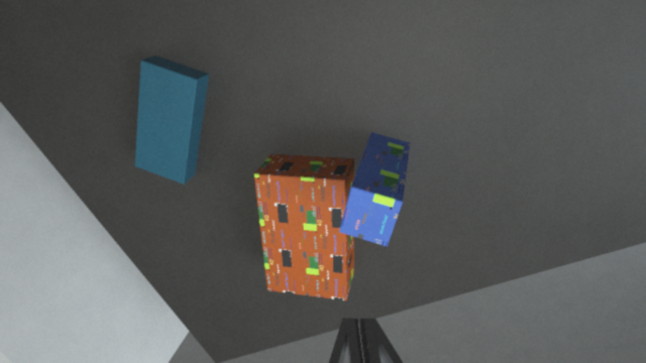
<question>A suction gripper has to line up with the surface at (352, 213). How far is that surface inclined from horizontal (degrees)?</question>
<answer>0</answer>
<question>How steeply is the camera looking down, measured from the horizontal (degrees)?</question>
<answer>61</answer>
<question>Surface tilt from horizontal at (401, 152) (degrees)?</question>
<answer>90</answer>
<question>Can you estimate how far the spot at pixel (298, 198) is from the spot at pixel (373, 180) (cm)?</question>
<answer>10</answer>
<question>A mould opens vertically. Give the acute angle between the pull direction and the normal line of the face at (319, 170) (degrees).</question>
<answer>90</answer>
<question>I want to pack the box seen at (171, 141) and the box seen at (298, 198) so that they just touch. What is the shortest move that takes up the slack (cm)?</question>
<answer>8</answer>
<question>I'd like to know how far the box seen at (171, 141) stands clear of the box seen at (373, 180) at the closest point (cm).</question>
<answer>17</answer>
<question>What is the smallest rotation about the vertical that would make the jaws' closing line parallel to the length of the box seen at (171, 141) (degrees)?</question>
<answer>74</answer>
